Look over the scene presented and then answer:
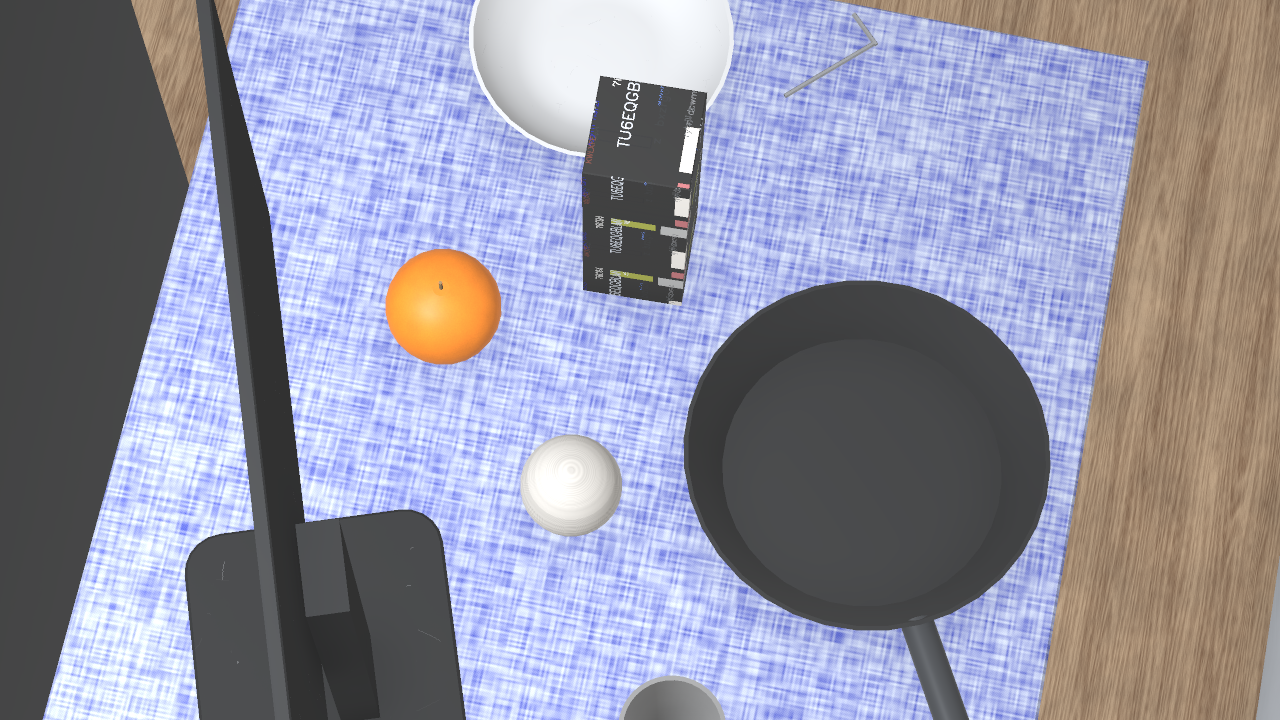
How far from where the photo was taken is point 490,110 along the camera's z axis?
220.6 cm

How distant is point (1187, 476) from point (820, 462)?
0.806 metres

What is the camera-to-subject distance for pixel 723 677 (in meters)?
2.076

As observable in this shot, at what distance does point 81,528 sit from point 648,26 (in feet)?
2.582

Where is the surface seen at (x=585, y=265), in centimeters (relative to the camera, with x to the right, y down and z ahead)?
(-3.6, -6.3, 211.7)

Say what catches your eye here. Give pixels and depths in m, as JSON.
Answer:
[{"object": "hex key", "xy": [841, 61], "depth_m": 2.218}, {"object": "bowl", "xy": [585, 42], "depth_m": 2.219}]

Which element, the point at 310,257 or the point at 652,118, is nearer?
the point at 652,118

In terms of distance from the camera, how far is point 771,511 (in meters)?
2.109

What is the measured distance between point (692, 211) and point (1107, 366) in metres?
0.895

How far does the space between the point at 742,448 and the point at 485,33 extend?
34.2 centimetres

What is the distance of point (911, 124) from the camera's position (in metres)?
2.206

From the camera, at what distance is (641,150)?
1972 millimetres

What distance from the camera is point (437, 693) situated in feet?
6.758

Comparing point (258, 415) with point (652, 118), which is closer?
point (258, 415)

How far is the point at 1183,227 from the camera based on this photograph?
291.6 cm

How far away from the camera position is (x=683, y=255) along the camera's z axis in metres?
2.070

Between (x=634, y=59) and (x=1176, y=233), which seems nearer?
(x=634, y=59)

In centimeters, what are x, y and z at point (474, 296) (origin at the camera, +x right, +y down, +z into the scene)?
(-10.9, -4.2, 209.0)
